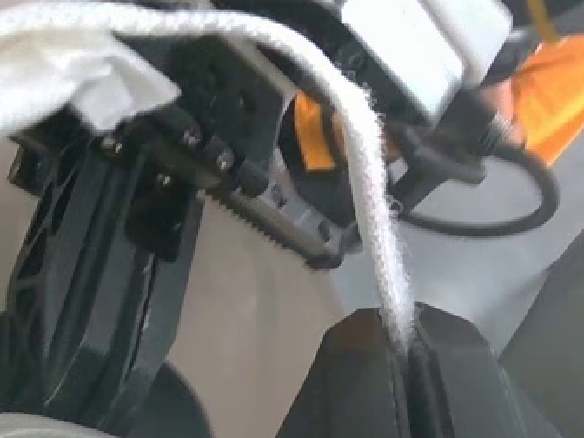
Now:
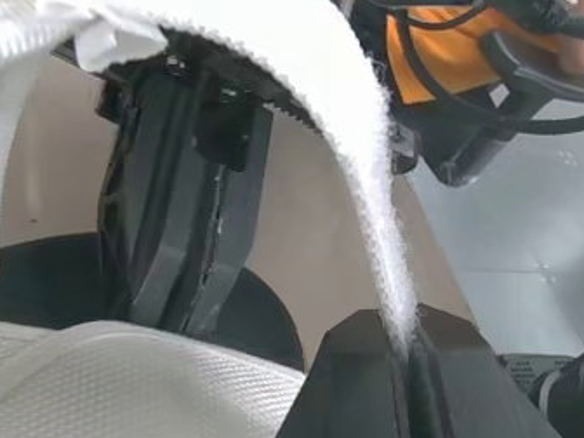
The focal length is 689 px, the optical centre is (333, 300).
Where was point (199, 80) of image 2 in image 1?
[134, 164]
